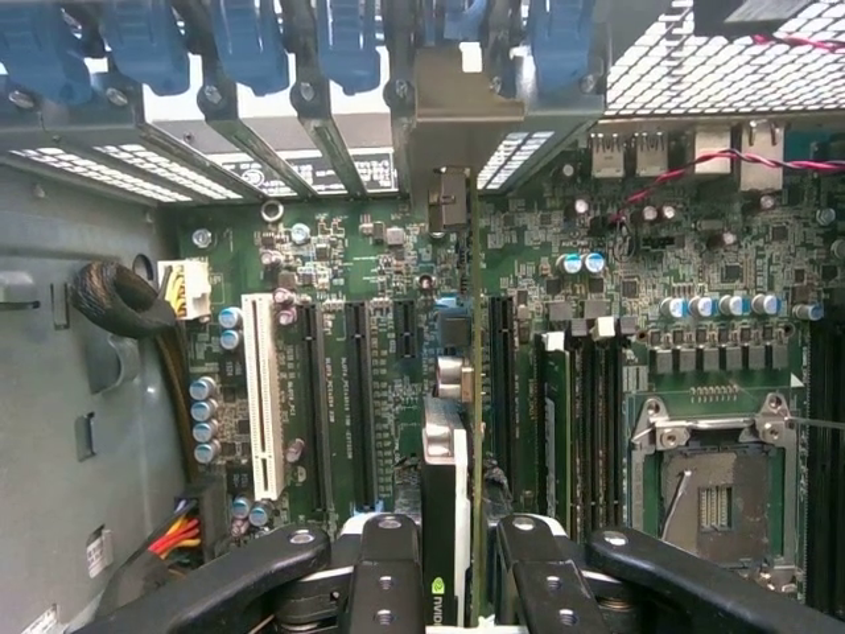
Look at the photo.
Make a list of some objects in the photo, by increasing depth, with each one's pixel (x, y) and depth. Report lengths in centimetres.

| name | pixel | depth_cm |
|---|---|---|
| blue plastic latch | [247, 35] | 9.6 |
| blue plastic latch | [40, 52] | 9.8 |
| blue plastic latch | [145, 41] | 9.8 |
| blue plastic latch | [560, 32] | 9.9 |
| blue plastic latch | [349, 57] | 10.1 |
| white PCI slot | [267, 439] | 21.5 |
| blue silver capacitor | [231, 317] | 21.6 |
| blue silver capacitor | [229, 340] | 21.7 |
| blue silver capacitor | [594, 263] | 21.8 |
| blue silver capacitor | [203, 411] | 21.9 |
| blue silver capacitor | [203, 387] | 21.9 |
| black PCIe slot | [404, 311] | 21.9 |
| blue silver capacitor | [206, 431] | 22.0 |
| black PCIe slot | [501, 309] | 22.0 |
| black PCIe slot | [358, 344] | 22.0 |
| blue silver capacitor | [205, 453] | 22.0 |
| black PCIe slot | [317, 456] | 22.6 |
| green computer motherboard | [644, 363] | 22.9 |
| black PCIe slot | [825, 519] | 23.5 |

